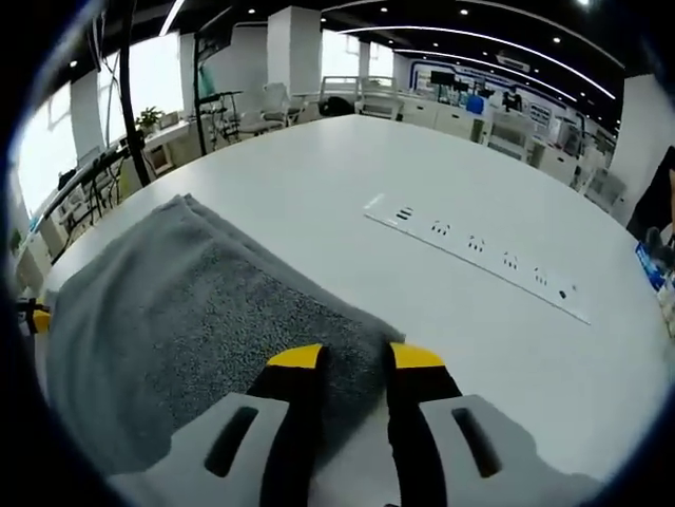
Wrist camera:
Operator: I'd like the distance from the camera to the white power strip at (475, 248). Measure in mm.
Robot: Roughly 201 millimeters.
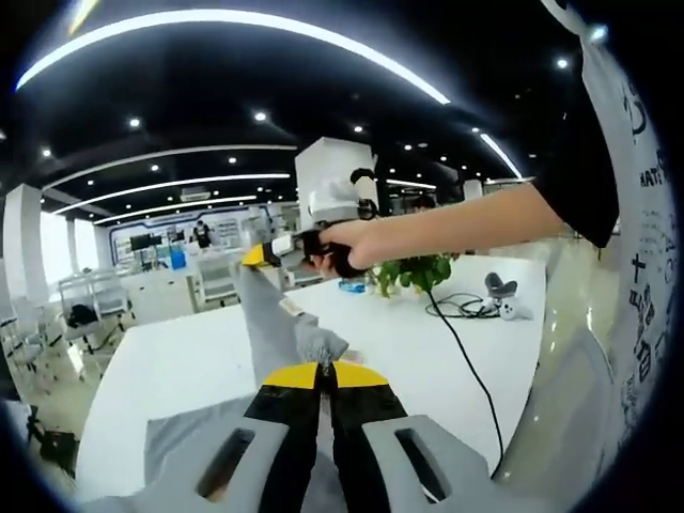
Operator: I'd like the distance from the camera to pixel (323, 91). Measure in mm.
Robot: Roughly 2450 millimeters.
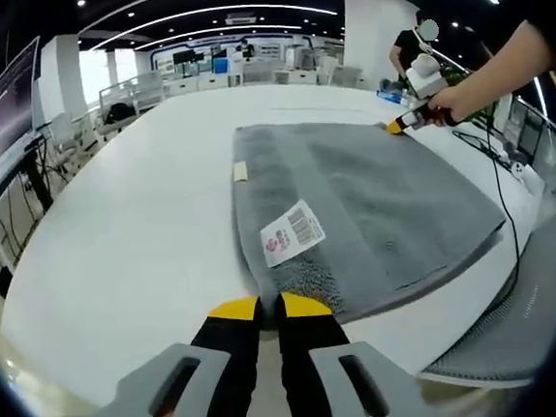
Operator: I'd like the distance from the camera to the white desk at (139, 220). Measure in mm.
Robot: Roughly 182 millimeters.
